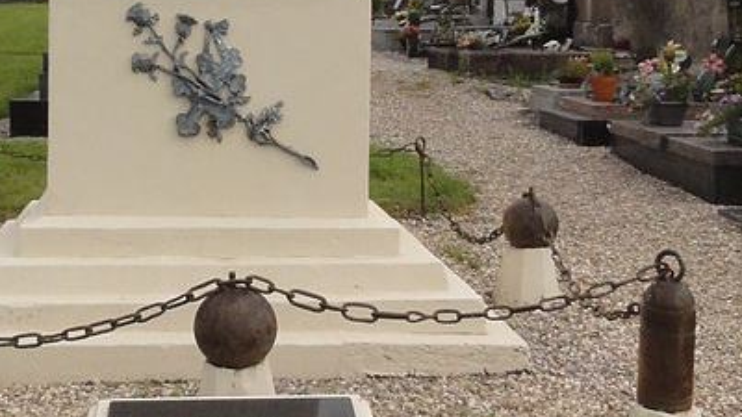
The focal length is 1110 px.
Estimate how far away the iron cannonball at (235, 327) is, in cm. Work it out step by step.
Endpoints: (235, 283), (235, 371)
Physical span: about 27.5 cm
Span in pixels = 371 - 283 = 88 px
Distance = focal length * physical span / span in pixels = 1110 * 27.5 / 88 = 346.9 cm
